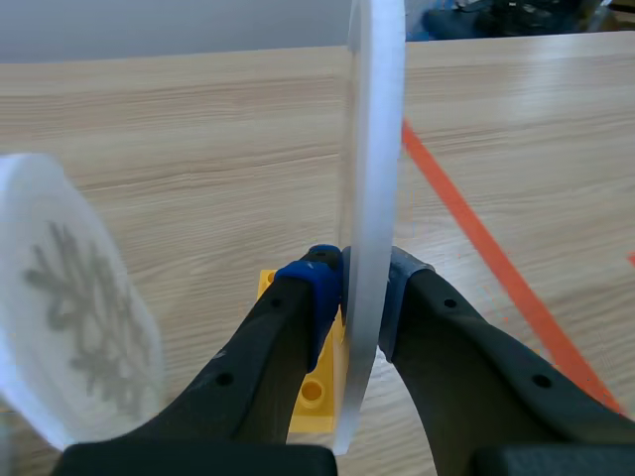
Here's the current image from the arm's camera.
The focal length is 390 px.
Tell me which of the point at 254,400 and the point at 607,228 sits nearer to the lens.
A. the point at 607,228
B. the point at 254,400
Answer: B
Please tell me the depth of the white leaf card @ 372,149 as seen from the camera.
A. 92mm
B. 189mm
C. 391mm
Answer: A
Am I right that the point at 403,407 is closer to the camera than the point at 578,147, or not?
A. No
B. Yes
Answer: B
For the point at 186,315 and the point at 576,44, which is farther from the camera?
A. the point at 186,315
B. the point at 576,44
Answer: B
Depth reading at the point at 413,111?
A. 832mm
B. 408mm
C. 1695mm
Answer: B
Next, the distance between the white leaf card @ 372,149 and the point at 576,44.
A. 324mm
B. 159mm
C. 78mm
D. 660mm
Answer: D
